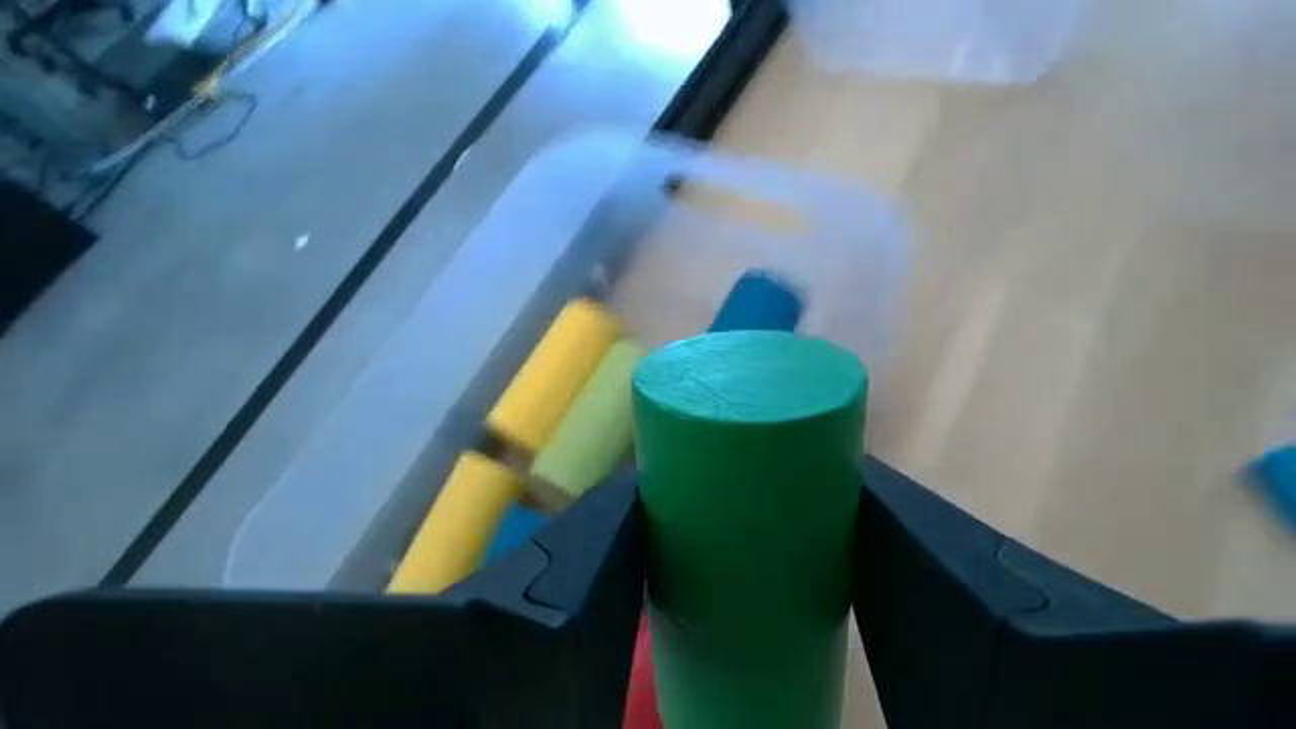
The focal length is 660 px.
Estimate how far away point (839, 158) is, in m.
0.31
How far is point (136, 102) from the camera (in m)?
2.38
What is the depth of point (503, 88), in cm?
187.8
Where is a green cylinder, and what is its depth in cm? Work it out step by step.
Pixel: (750, 395)
Opposite edges: (649, 529), (851, 529)
Apparent size = 851 - 649 = 202 px
Actual size ~ 2.6 cm
Distance = focal length * actual size / apparent size = 660 * 2.6 / 202 = 8.5 cm
